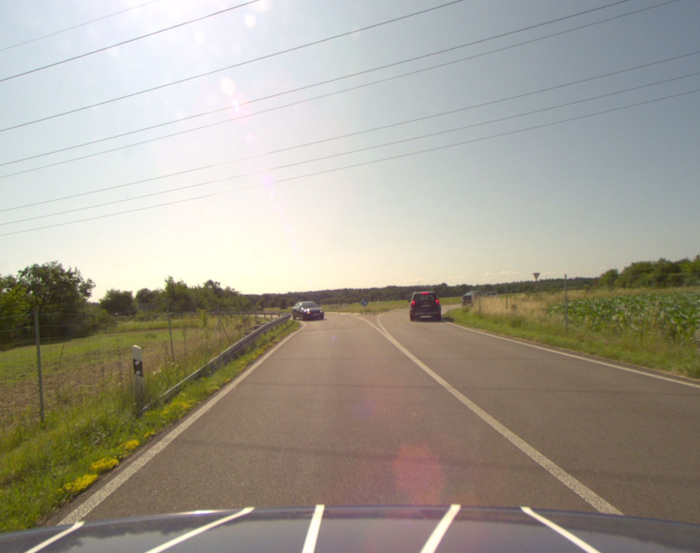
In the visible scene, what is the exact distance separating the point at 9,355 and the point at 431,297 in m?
26.6

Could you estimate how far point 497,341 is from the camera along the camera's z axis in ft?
45.1

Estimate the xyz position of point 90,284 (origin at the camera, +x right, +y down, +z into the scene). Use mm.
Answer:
(-27520, 811, 40629)

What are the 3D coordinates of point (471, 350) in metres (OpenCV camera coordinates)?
(3.59, 2.22, 12.15)

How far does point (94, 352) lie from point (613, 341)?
26.1m

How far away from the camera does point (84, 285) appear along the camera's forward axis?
4005 cm

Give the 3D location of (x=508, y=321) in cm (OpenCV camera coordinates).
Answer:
(656, 192, 1722)

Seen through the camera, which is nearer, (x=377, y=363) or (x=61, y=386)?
(x=377, y=363)

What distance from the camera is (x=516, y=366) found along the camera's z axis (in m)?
9.29

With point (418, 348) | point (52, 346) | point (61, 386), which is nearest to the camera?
point (418, 348)

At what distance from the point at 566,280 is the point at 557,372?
5756 mm

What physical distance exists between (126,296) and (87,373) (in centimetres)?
6613

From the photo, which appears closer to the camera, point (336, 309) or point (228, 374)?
point (228, 374)

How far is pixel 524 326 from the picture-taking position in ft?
52.2

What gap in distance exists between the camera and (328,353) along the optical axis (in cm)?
1219

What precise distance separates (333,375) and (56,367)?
16890mm

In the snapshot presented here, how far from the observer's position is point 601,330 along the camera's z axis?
52.1ft

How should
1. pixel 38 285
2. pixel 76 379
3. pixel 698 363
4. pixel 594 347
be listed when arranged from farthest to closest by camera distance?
pixel 38 285
pixel 76 379
pixel 594 347
pixel 698 363

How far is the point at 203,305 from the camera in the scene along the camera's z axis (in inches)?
2787

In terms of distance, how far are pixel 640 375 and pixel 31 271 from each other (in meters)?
46.2

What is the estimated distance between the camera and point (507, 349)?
11915 millimetres

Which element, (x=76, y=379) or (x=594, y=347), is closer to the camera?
(x=594, y=347)

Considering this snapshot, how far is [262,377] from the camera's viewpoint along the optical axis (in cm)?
869
